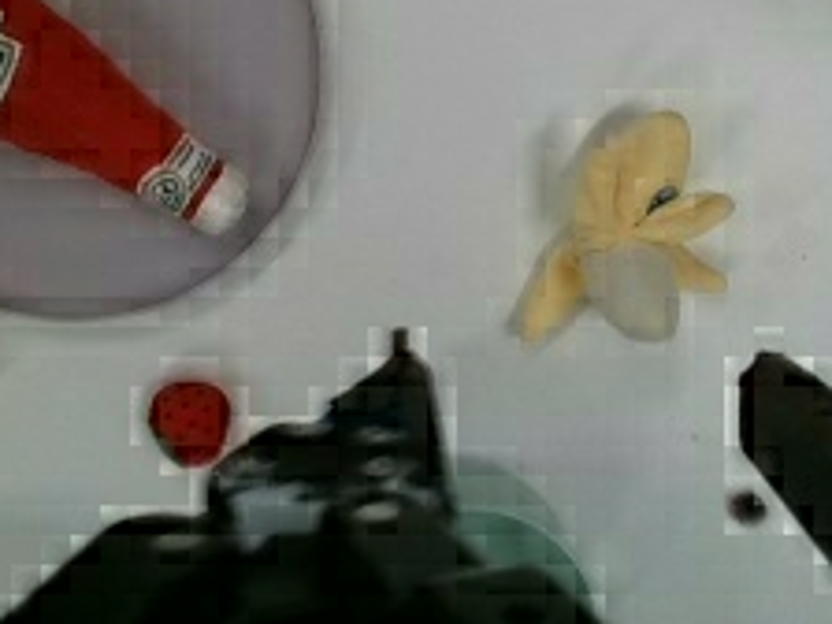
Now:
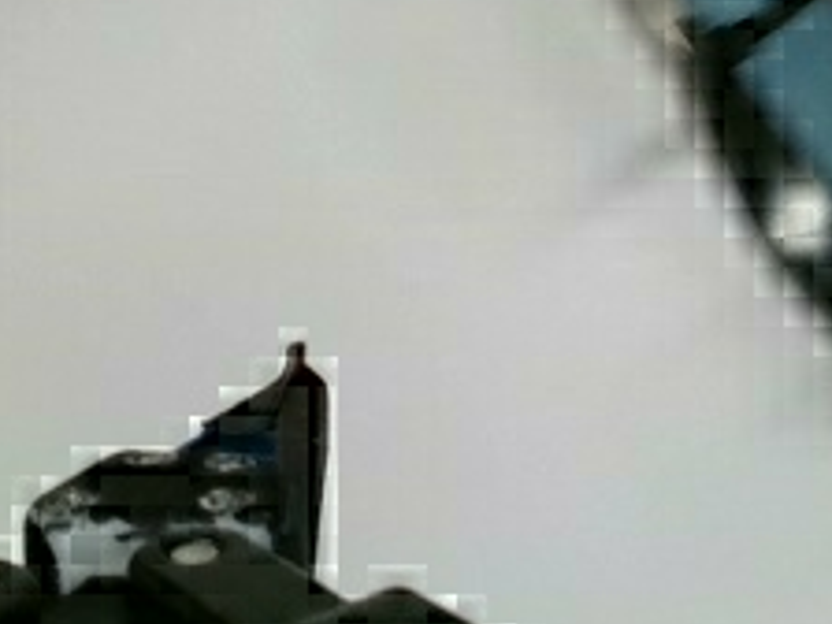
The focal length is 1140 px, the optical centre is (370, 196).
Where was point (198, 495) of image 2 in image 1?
on the gripper
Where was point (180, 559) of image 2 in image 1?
on the gripper
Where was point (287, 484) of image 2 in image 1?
on the gripper
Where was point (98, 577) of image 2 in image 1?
on the gripper
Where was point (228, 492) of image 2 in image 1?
on the gripper
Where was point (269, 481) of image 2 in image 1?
on the gripper
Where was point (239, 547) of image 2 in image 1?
on the gripper
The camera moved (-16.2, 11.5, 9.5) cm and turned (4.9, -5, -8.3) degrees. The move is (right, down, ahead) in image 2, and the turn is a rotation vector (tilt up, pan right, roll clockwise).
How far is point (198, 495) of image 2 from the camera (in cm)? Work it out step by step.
In image 1: it moves with the camera, so can't triangulate
Depth by eye ≈ 11.5 cm
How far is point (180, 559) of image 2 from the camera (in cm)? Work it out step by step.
In image 1: it moves with the camera, so can't triangulate
Depth by eye ≈ 10.1 cm
